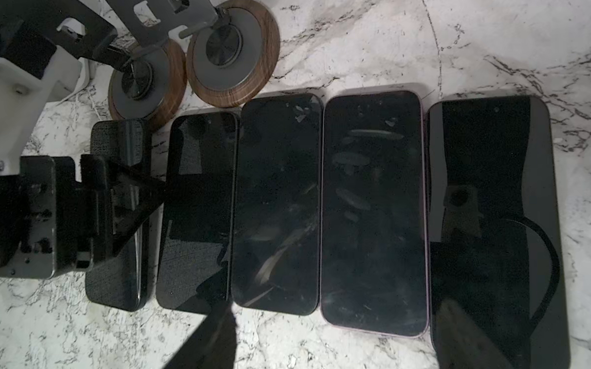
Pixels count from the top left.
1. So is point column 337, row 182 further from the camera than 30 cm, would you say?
no
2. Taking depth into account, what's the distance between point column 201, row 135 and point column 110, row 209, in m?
0.082 m
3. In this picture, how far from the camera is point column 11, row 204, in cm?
21.6 cm
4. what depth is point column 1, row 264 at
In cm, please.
22.2 cm
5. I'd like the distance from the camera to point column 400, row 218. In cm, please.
21.2 cm
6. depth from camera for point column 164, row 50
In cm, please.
31.3 cm
